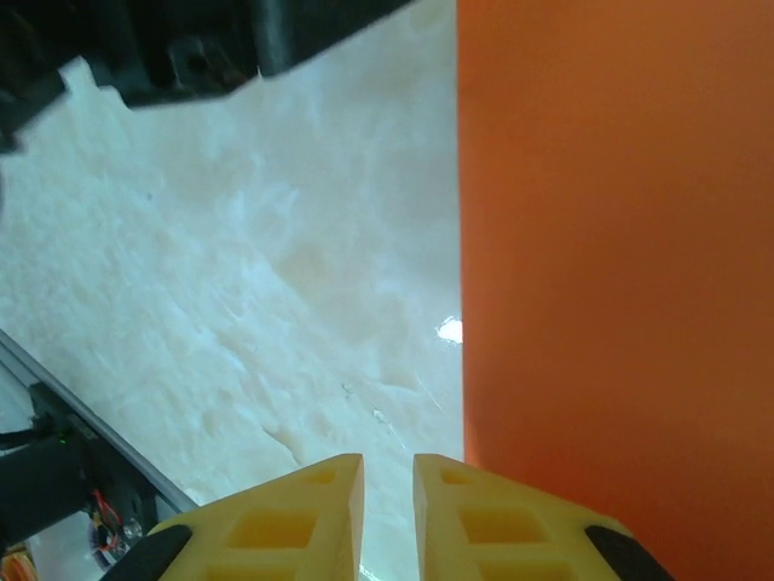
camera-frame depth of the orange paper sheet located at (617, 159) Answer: 9.6 centimetres
